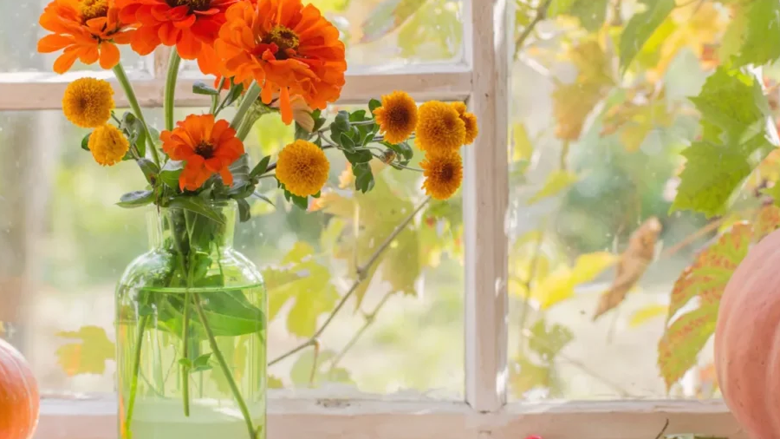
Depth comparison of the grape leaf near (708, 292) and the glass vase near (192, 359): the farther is the grape leaf.
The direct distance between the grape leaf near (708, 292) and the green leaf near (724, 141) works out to 4.4 inches.
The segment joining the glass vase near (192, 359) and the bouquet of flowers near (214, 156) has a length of 5.4 inches.
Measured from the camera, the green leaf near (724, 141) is 42.9 inches away.
